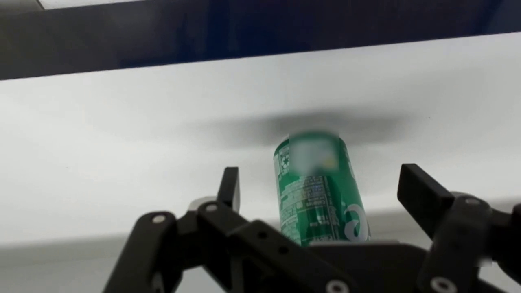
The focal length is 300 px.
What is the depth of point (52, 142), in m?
0.21
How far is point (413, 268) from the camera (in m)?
0.08
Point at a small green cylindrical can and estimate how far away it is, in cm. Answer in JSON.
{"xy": [320, 206], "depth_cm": 18.4}
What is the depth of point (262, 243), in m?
0.09
